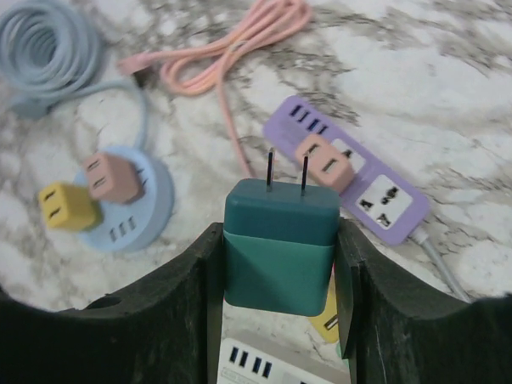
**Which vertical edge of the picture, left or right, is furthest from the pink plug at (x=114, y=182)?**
right

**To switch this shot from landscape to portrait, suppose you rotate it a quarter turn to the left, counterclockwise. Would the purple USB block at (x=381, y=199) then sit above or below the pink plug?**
above

